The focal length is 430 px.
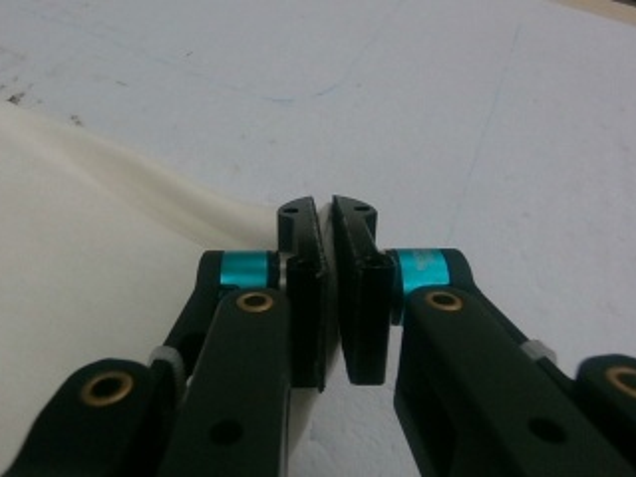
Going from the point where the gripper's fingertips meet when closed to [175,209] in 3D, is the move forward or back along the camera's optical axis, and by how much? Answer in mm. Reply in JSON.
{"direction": "forward", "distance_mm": 42}

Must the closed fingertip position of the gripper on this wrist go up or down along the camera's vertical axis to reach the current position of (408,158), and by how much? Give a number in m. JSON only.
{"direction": "up", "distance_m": 0.041}

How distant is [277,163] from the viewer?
176 mm

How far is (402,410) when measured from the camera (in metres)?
0.080

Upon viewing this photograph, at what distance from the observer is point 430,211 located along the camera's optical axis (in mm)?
172

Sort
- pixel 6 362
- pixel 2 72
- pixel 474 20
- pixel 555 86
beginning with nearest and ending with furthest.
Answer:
pixel 6 362 < pixel 2 72 < pixel 555 86 < pixel 474 20

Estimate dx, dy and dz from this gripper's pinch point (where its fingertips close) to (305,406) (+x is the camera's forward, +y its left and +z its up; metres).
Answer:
(0.008, 0.002, -0.041)

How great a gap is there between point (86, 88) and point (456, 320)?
193 mm

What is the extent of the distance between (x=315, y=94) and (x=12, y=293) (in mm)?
151

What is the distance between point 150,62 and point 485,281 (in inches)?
7.15

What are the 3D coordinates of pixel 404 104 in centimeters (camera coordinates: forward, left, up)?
(21.2, -4.1, 6.5)

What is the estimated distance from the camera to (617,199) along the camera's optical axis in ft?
0.628

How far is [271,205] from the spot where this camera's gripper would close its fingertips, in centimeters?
5.6

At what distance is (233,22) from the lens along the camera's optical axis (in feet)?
0.781

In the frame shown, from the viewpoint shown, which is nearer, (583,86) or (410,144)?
(410,144)

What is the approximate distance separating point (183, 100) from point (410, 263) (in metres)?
0.149

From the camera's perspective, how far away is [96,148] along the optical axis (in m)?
0.167

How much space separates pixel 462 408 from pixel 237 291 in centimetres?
4.0

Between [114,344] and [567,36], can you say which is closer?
[114,344]

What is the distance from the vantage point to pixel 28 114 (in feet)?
0.569

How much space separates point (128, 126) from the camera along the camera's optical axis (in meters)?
0.178

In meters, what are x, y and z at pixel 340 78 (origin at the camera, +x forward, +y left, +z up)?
(0.218, -0.011, 0.080)

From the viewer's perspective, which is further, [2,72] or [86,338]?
[2,72]

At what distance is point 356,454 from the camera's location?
0.381 ft

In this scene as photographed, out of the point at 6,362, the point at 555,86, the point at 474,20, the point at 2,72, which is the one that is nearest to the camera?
the point at 6,362

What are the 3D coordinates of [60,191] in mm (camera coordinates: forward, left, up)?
(151, 95, 17)
